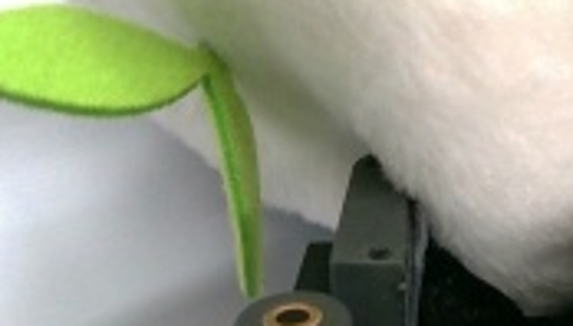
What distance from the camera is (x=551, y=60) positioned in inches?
3.66

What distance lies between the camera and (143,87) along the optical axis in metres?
0.091

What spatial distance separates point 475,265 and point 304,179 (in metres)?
0.038

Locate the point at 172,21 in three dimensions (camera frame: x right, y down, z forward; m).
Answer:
(-0.015, -0.020, 0.105)

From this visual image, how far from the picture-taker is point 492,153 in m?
0.080

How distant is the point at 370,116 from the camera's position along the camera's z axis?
0.285 feet

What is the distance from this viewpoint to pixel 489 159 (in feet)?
0.264

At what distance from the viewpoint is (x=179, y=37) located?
0.350ft

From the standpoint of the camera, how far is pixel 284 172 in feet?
0.397

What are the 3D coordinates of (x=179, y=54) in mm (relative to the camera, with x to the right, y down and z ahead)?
(-13, -14, 99)

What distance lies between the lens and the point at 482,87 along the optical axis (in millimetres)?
93

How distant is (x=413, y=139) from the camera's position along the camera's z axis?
0.273 feet

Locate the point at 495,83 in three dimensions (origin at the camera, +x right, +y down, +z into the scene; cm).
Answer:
(2.8, -1.1, 9.3)
